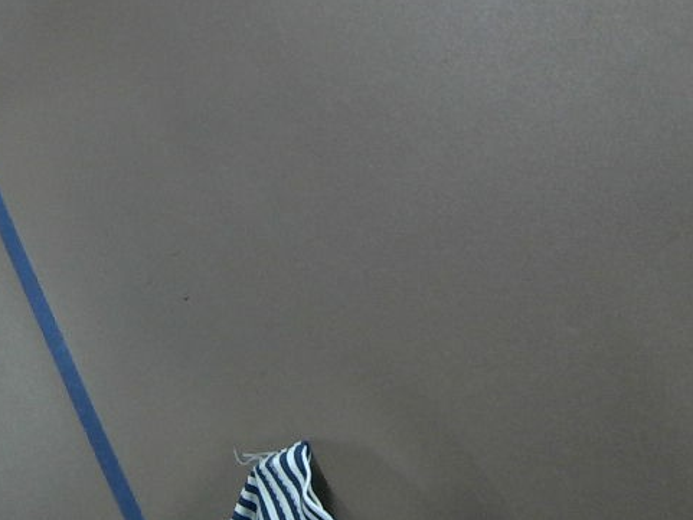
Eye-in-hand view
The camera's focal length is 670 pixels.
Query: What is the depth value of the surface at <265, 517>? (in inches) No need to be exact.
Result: Roughly 10 in.
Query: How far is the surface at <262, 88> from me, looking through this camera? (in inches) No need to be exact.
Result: Roughly 11 in.
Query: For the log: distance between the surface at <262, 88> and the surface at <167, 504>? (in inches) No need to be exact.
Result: Estimated: 7 in.
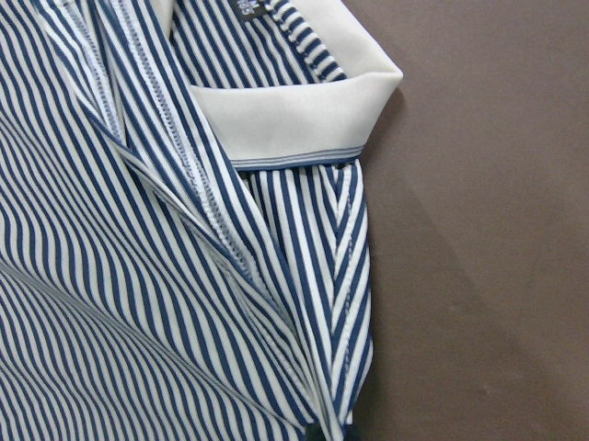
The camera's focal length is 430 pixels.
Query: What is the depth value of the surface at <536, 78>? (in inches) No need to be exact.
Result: Roughly 7 in.
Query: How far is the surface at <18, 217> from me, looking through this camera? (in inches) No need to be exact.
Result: Roughly 9 in.
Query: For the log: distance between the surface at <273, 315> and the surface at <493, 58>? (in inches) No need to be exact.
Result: Estimated: 6 in.
